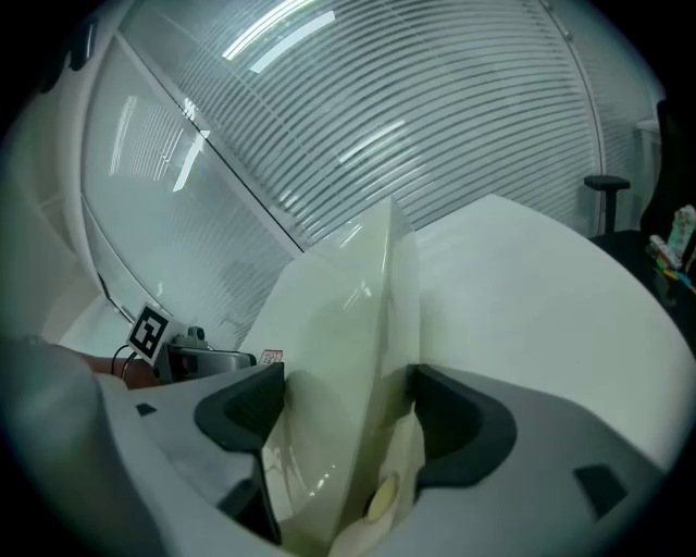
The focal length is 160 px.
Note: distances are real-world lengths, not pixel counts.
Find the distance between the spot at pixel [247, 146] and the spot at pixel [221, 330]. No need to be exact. Approximately 87 centimetres
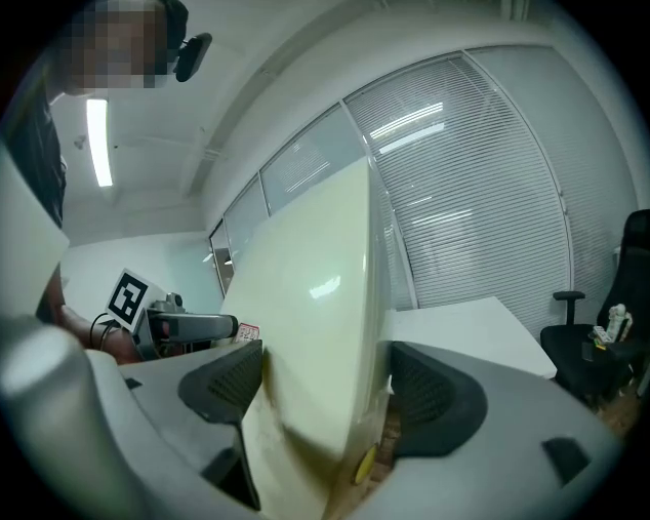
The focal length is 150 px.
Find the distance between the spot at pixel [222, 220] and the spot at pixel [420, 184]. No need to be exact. Approximately 251 centimetres
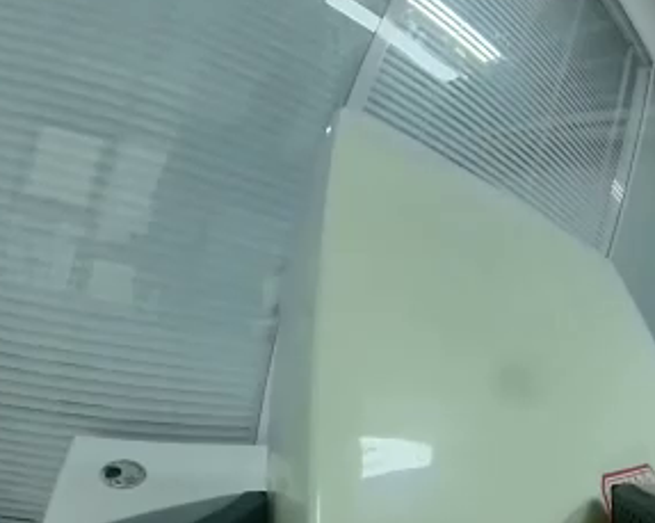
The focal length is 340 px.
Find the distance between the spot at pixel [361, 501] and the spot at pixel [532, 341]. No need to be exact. Approximately 8 centimetres
